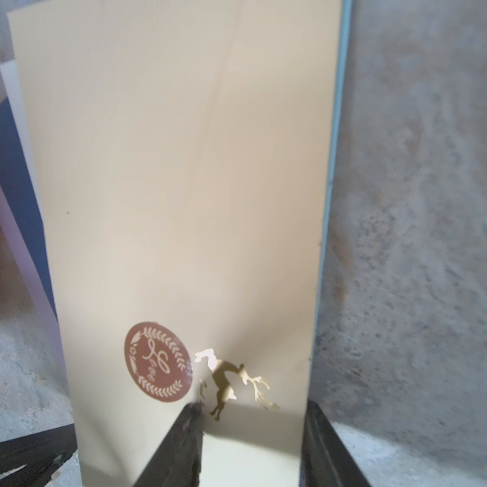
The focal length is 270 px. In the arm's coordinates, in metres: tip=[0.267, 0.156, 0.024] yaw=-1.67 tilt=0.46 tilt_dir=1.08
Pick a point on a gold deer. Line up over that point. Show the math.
Gold deer: pixel (229, 379)
Going straight down, the gripper lands at: (249, 413)
Gap right in the image ≈ -0.006 m
Gap up in the image ≈ 0.012 m
Image right, in the arm's axes = (cos(yaw), sin(yaw)) = (cos(-1.67), sin(-1.67)) = (-0.099, -0.995)
Image up, in the arm's axes = (-sin(yaw), cos(yaw)) = (0.995, -0.099)
Move = gap right * image right + gap up * image up = -0.006 * (-0.099, -0.995) + 0.012 * (0.995, -0.099) = (0.013, 0.005) m
Target = tip + move = (0.267, 0.156) + (0.013, 0.005) = (0.280, 0.161) m
Distance to move = sqrt(0.013^2 + 0.005^2) = 0.014 m
Lined up to begin with (within 0.02 m)? 0.014 < 0.02, so yes
